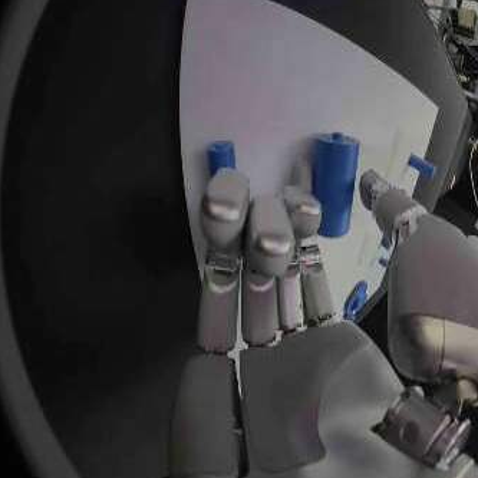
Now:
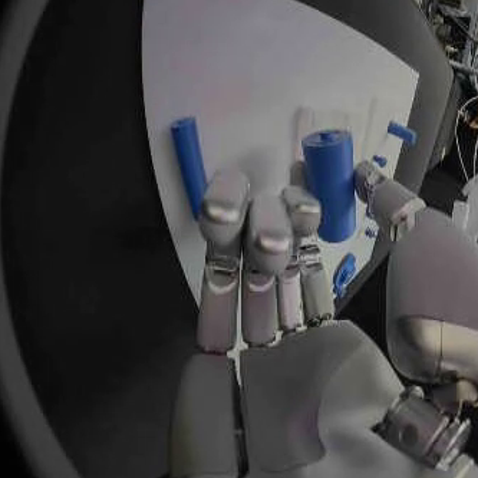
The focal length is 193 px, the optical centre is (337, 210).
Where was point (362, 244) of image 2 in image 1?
[374, 272]
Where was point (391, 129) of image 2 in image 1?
[411, 162]
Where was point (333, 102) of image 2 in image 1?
[358, 132]
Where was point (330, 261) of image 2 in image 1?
[343, 289]
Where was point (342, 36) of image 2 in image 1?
[369, 67]
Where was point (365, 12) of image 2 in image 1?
[391, 43]
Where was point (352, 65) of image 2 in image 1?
[377, 96]
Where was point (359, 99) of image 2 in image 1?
[382, 130]
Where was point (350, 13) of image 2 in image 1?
[378, 44]
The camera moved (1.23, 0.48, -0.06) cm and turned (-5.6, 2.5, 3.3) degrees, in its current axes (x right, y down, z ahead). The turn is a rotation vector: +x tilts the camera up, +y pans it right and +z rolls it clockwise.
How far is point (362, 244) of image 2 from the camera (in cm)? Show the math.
Match in image 1: (374, 272)
Lens distortion: too large to triangulate
Estimated depth ≈ 40.6 cm
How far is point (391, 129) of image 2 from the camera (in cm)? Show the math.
Match in image 1: (411, 162)
Lens distortion: too large to triangulate
Estimated depth ≈ 27.4 cm
